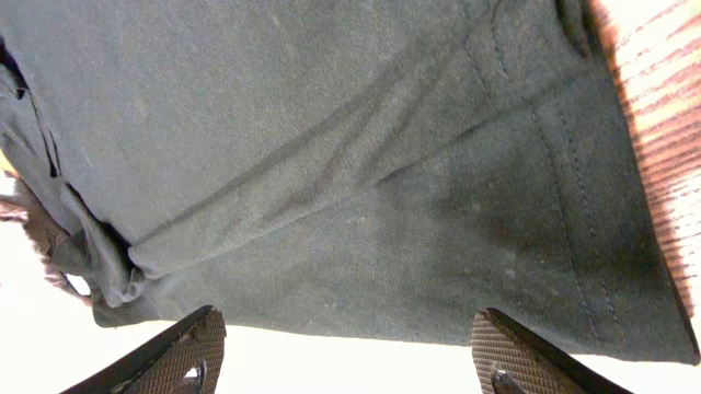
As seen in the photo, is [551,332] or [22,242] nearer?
[551,332]

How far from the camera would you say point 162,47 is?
0.189 meters

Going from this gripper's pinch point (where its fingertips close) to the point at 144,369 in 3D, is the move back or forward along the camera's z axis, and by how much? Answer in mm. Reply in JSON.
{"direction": "back", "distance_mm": 34}

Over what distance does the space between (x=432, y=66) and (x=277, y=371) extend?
0.948 feet

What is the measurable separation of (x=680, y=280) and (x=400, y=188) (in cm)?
8.9

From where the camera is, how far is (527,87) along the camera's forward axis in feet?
0.328

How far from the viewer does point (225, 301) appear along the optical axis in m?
0.297

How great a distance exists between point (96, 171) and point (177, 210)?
13.3cm

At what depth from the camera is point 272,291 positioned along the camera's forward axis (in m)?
0.241

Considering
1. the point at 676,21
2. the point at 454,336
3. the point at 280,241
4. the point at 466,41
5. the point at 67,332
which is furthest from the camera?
the point at 67,332

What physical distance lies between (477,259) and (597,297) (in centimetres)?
3.9

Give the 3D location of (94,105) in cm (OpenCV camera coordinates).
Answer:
(-19.6, -7.0, 27.3)

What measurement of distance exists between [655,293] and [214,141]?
0.203m

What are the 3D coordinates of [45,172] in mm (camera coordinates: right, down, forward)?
(-395, -30, 460)

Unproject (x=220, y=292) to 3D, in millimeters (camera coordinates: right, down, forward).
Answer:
(-105, 81, 293)

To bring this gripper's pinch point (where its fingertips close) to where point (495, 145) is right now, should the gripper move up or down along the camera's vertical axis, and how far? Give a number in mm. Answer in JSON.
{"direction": "up", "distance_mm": 51}

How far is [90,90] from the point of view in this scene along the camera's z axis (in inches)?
10.47

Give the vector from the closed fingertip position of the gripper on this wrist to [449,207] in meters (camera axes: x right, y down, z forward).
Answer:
(0.038, -0.030, 0.038)

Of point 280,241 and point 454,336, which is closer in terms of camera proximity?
point 454,336

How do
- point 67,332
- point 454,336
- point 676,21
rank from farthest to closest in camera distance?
point 67,332, point 454,336, point 676,21

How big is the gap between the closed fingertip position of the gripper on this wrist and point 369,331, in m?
0.108

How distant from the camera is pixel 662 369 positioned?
0.375ft

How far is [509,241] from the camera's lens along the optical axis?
0.125m

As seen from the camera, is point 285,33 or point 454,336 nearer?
point 285,33

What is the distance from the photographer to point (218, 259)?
0.879ft

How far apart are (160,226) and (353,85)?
9.91 inches

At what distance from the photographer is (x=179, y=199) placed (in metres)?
0.263
